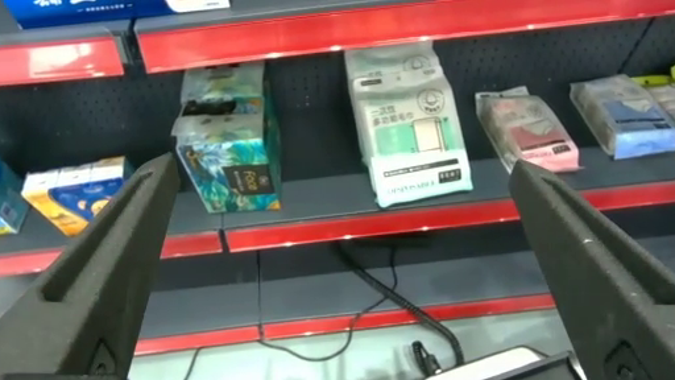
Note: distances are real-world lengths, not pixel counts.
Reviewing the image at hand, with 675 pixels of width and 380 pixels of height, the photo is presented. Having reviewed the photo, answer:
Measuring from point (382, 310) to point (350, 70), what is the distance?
0.588 m

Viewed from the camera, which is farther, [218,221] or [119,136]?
[119,136]

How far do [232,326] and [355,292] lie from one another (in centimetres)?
31.2

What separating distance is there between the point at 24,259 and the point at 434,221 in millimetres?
743

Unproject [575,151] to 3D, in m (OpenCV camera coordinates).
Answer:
(0.431, -0.071, 0.803)

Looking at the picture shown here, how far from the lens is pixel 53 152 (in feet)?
2.867

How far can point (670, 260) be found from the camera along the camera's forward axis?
3.724ft

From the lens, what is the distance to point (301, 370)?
1.110 m

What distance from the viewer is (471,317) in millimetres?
1127

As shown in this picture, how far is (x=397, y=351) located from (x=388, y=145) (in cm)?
63.1

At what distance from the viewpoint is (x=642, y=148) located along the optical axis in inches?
32.78

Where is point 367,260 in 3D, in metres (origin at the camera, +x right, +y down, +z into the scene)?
(0.075, 0.182, 1.115)

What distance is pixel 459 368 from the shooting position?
923 millimetres

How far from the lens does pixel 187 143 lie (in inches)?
24.40

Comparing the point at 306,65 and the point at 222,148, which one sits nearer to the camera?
the point at 222,148

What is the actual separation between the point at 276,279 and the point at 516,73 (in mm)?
730

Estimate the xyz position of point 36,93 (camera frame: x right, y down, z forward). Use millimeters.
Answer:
(-596, -192, 814)

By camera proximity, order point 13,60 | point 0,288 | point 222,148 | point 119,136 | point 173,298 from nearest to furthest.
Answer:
point 13,60 < point 222,148 < point 119,136 < point 173,298 < point 0,288

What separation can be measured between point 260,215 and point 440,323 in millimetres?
605

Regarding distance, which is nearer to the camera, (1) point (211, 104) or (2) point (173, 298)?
(1) point (211, 104)

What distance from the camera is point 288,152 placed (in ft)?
2.819

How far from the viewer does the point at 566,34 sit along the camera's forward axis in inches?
34.38

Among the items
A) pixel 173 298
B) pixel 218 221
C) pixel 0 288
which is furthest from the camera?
pixel 0 288
